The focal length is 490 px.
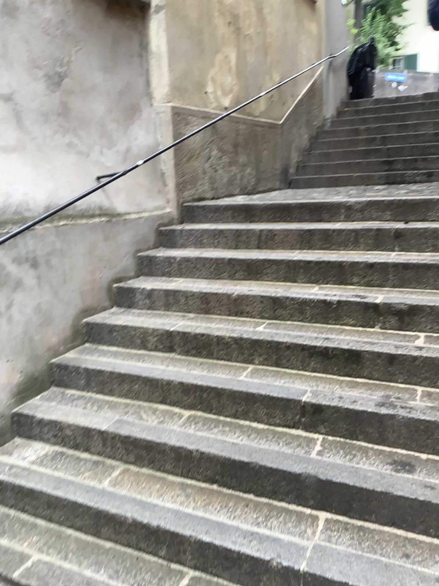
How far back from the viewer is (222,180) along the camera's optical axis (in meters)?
4.63

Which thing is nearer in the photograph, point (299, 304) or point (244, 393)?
point (244, 393)

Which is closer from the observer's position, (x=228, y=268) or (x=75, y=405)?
(x=75, y=405)

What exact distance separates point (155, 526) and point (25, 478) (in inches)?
29.0

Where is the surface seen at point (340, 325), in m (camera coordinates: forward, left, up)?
(2.65, -0.66, -0.21)

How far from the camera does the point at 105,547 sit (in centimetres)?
202

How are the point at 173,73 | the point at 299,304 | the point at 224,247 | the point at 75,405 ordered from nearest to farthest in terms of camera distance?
1. the point at 75,405
2. the point at 299,304
3. the point at 224,247
4. the point at 173,73

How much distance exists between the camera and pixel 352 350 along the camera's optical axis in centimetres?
240

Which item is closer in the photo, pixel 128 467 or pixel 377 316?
pixel 128 467

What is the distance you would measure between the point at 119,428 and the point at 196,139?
8.82ft

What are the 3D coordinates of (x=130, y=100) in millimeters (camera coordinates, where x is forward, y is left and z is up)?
(3631, 656, 1380)

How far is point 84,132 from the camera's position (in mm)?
3229

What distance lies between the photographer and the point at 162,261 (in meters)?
3.51

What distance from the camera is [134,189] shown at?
3.62 meters

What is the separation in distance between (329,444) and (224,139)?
3.25 metres

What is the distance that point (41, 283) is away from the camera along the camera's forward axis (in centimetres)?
282

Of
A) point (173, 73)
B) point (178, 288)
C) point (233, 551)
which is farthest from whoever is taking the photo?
point (173, 73)

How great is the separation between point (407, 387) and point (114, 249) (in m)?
2.09

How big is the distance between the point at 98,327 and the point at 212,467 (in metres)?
1.29

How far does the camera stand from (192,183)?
13.9ft

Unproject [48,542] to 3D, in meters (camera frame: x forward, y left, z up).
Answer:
(2.06, 0.72, -1.08)

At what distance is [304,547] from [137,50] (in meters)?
3.48

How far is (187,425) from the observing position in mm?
2334
